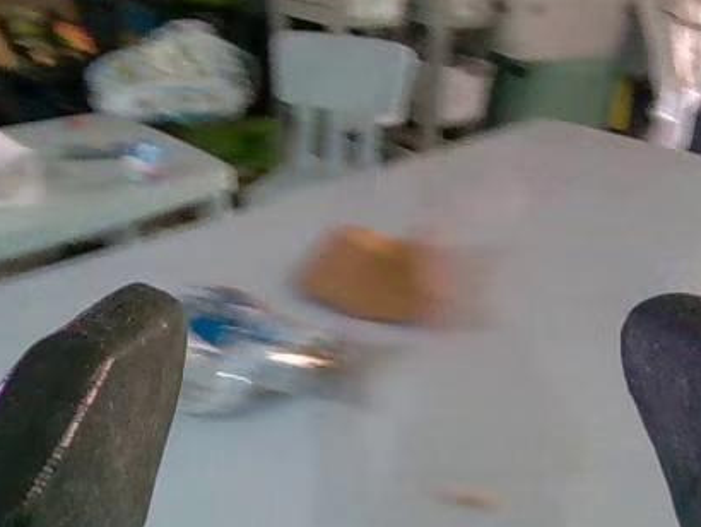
distant one of the spot at (5, 228), the spot at (373, 396) - the spot at (5, 228)
distant one of the spot at (671, 459), the spot at (418, 440) - the spot at (418, 440)
distant one of the spot at (359, 454), the spot at (70, 406) - the spot at (359, 454)
real distance the spot at (671, 459) to the spot at (418, 440) - 0.228 meters
the spot at (411, 319) distance to camera - 0.399 meters
